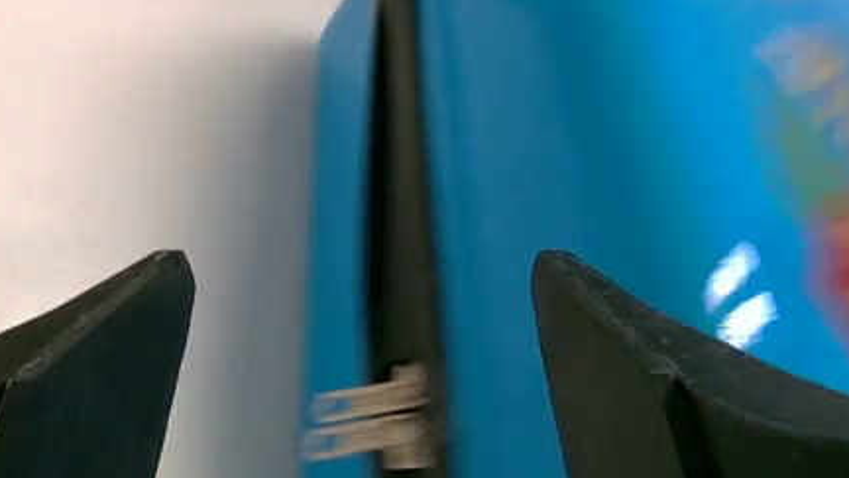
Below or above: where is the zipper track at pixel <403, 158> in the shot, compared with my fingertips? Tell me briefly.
In the shot, the zipper track at pixel <403, 158> is above the fingertips.
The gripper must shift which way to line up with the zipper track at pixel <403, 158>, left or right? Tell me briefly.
Compared with the jaws, the zipper track at pixel <403, 158> is off to the right.
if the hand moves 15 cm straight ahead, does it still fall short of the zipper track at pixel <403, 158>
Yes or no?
no
